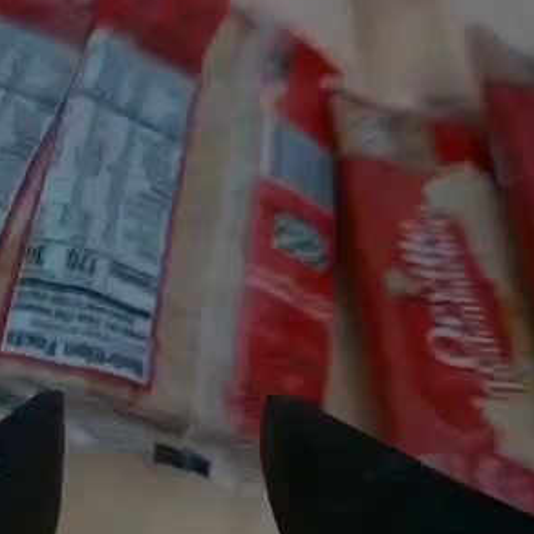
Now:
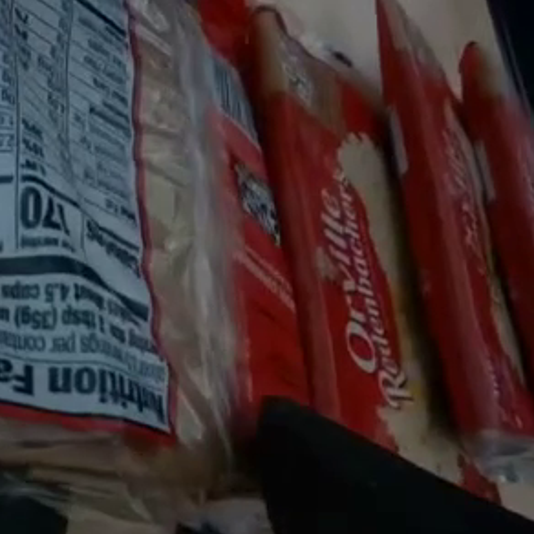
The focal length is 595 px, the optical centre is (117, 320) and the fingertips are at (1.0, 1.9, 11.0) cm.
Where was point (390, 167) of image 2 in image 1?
[497, 187]
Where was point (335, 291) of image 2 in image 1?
[416, 303]
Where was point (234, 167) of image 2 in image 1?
[273, 216]
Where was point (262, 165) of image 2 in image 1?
[329, 211]
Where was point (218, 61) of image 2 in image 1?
[290, 144]
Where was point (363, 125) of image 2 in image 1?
[463, 156]
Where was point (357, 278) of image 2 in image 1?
[450, 290]
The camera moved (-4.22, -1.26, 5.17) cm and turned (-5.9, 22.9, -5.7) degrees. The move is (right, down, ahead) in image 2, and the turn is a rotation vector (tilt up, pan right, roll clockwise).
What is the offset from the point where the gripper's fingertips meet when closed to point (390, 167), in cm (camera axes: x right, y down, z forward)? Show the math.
Match in image 1: (497, 187)
Lens distortion: small
Without the rotation = (497, 187) rotated by (5.9, -22.9, 5.7) degrees = (235, 169)
Parallax in x = 235 - 390 = -155 px
Pixels from centre = 235 - 117 = 118 px
Depth = (focal length · move right - pixels from centre · move ahead) / parallax = (595 · (-4.22) - 118 · 5.17) / (-155) = (-2510.9 - 610.06) / (-155) = -3120.96 / (-155) = 20.1 cm
Right of the camera = (x - centre x) · depth / focal length = (390 - 117) · 20.1 / 595 = 9.2 cm
Down from the camera = (y - centre y) · depth / focal length = (167 - 320) · 20.1 / 595 = -5.2 cm
From the fingertips = (right, down, depth) - fingertips = (9.2, -5.2, 20.1) - (1.0, 1.9, 11.0) = (8.2, -7.1, 9.1) cm
Is that point where the fingertips would close? no
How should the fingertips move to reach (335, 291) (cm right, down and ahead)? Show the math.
Match in image 1: (416, 303)
Lens distortion: small
Without the rotation = (416, 303) rotated by (5.9, -22.9, 5.7) degrees = (160, 261)
Parallax in x = 160 - 335 = -175 px
Pixels from centre = 160 - 117 = 43 px
Depth = (focal length · move right - pixels from centre · move ahead) / parallax = (595 · (-4.22) - 43 · 5.17) / (-175) = (-2510.9 - 222.31) / (-175) = -2733.21 / (-175) = 15.6 cm
Right of the camera = (x - centre x) · depth / focal length = (335 - 117) · 15.6 / 595 = 5.7 cm
Down from the camera = (y - centre y) · depth / focal length = (291 - 320) · 15.6 / 595 = -0.8 cm
From the fingertips = (right, down, depth) - fingertips = (5.7, -0.8, 15.6) - (1.0, 1.9, 11.0) = (4.7, -2.7, 4.6) cm
Is that point where the fingertips would close? no
